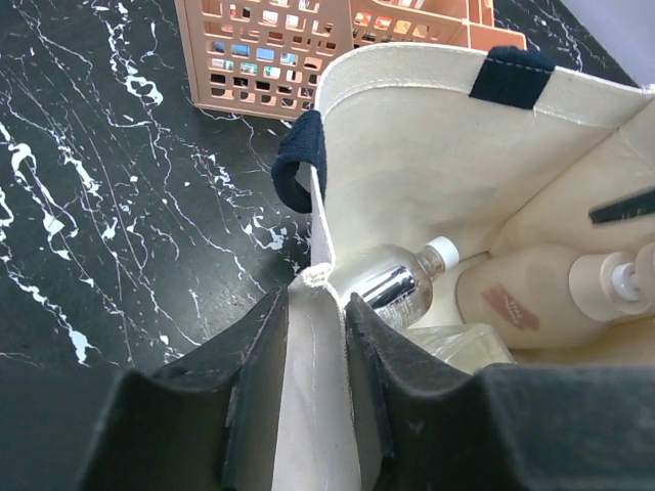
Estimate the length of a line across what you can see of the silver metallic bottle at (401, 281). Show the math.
Actual span ≈ 6.8 cm
Edge pixels: (382, 246), (421, 316)
Span in the image = √((421 − 382)² + (316 − 246)²) = 80 px
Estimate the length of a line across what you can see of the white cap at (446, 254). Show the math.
Actual span ≈ 3.0 cm
Edge pixels: (435, 238), (455, 265)
Span in the image = √((455 − 435)² + (265 − 238)²) = 34 px
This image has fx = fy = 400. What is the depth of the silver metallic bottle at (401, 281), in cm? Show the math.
Depth = focal length × actual span / span in the image = 400 × 6.8 / 80 = 34.0 cm
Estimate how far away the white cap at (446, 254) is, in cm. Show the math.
Depth = focal length × actual span / span in the image = 400 × 3.0 / 34 = 35.3 cm
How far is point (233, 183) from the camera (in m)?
0.396
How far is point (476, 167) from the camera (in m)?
0.308
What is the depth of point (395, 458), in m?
0.061
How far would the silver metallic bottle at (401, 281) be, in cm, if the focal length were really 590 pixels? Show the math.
Depth = focal length × actual span / span in the image = 590 × 6.8 / 80 = 50.1 cm
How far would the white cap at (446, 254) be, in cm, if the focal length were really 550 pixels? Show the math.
Depth = focal length × actual span / span in the image = 550 × 3.0 / 34 = 48.5 cm
